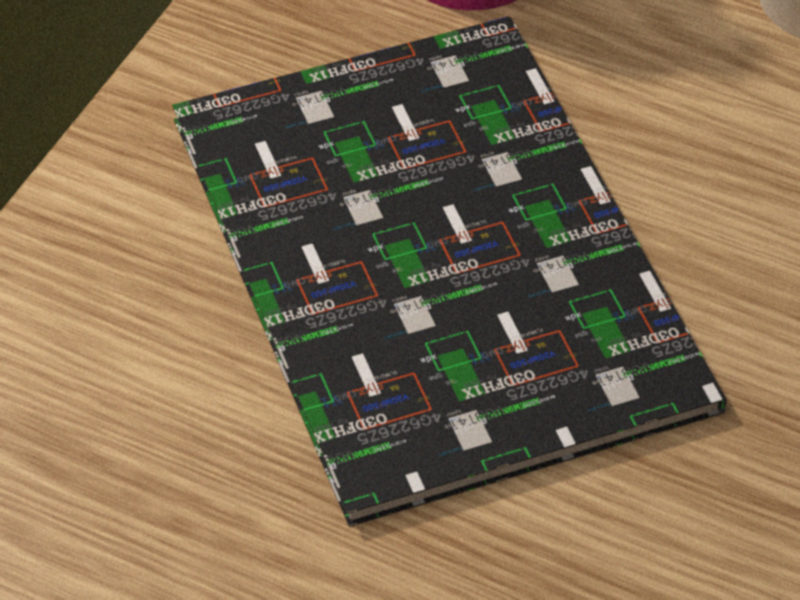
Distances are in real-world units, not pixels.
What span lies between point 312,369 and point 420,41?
177 millimetres

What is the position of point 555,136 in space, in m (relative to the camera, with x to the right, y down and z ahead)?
(0.062, -0.065, 1.050)

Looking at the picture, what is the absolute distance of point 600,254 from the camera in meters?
1.010

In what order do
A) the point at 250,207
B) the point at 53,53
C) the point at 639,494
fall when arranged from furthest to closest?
the point at 53,53 → the point at 250,207 → the point at 639,494

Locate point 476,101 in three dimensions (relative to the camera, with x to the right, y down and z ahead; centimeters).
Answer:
(3.1, -8.0, 106.3)

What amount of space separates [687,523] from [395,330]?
5.23 inches

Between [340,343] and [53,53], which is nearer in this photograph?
[340,343]

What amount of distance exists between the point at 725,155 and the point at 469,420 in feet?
0.574

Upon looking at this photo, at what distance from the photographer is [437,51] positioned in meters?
1.082

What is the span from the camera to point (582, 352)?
979mm

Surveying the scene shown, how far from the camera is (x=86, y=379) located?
0.985m

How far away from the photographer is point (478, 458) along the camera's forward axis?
94.8 centimetres

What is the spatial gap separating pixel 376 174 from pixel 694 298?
13.5 cm

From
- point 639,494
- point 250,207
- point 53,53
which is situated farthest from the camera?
point 53,53

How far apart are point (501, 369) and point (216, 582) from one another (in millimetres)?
135

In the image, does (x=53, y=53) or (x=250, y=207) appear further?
(x=53, y=53)

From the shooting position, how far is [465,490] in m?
0.949

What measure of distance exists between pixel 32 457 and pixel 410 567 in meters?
0.146

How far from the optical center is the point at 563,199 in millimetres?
1029

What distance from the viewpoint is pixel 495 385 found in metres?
0.970

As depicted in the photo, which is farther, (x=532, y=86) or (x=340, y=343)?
(x=532, y=86)

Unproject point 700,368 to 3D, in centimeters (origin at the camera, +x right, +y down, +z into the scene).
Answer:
(11.1, 2.5, 97.4)

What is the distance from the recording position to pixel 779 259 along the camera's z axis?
102.0 cm
